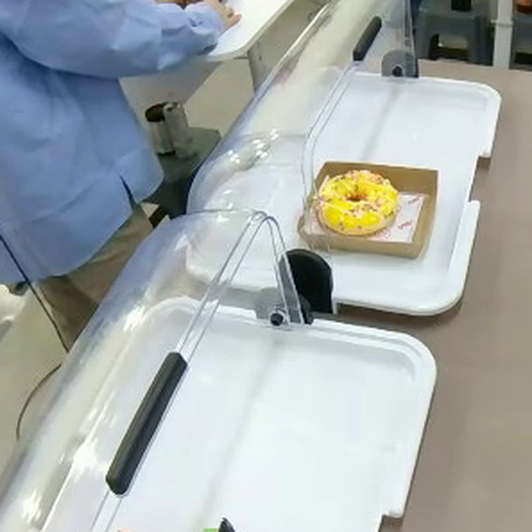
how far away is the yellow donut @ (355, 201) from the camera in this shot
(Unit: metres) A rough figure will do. 0.73 m
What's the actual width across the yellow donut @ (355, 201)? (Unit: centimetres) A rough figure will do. 9 cm
